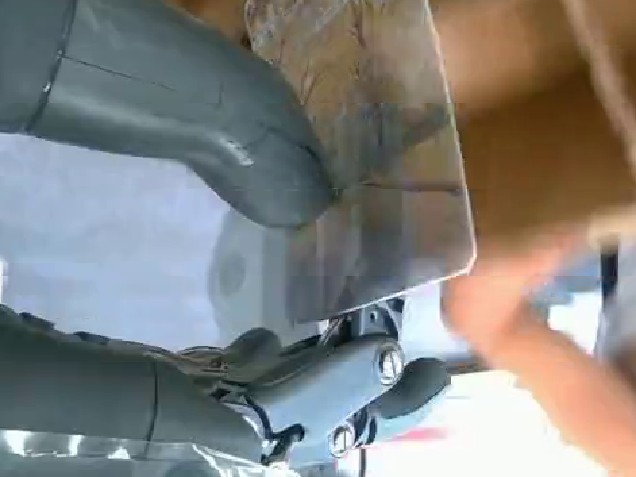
### i need the depth for the spot at (459, 62)
Answer in a sentence.
From where the picture was taken, the spot at (459, 62) is about 214 mm away.

### Depth check: is the spot at (474, 12) in front of the spot at (550, 110) from the camera's point of view?
yes

### Which one is less deep in the scene, the spot at (250, 276) or the spot at (612, 174)? Answer in a sentence.
Of the spot at (250, 276) and the spot at (612, 174), the shallower in depth is the spot at (612, 174).

### I need to know if the spot at (508, 103) is closer than 100 mm to the camera.
no

